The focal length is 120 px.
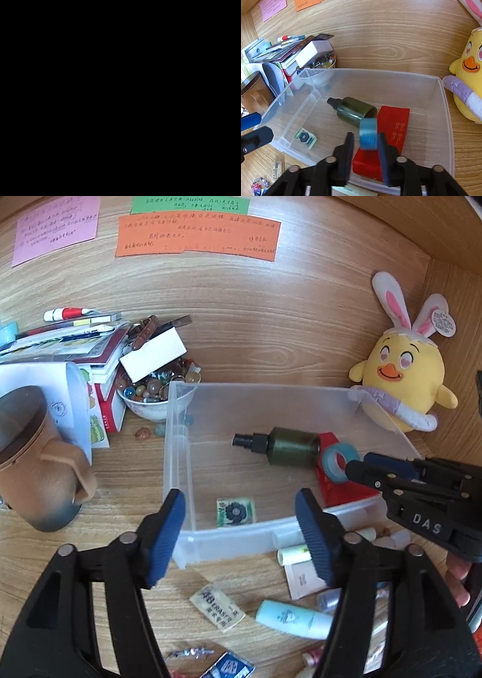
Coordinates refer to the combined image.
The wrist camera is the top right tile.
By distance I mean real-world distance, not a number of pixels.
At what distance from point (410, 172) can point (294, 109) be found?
9.08 inches

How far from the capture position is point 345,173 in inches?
2.62

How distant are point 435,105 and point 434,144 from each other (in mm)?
61

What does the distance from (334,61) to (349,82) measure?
3.90 inches

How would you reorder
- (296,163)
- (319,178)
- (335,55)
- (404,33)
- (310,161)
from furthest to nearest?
(335,55) → (404,33) → (296,163) → (310,161) → (319,178)

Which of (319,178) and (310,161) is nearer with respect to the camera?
(319,178)

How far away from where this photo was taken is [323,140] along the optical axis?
193mm

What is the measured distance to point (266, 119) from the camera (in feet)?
0.508

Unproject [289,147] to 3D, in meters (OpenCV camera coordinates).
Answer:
(-0.139, 0.091, 0.190)

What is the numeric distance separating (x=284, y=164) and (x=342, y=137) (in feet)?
0.407

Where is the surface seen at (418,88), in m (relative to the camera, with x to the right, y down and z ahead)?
(0.093, -0.017, 0.184)

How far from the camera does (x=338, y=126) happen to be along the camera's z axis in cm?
21.2

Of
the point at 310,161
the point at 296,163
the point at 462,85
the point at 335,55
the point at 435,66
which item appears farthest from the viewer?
the point at 335,55

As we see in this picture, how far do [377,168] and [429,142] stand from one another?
9.4cm

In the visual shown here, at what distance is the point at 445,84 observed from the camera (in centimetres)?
18.6

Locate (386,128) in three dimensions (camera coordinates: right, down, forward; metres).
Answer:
(0.038, 0.046, 0.180)

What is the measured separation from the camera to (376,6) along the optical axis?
20.8cm

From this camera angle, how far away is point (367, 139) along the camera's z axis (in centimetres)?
12.6

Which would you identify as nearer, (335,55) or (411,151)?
(411,151)

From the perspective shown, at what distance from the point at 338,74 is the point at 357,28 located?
0.132m

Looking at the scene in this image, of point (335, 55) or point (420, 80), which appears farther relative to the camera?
point (335, 55)

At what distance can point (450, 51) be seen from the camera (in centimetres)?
21.6

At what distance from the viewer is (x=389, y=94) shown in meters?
0.212
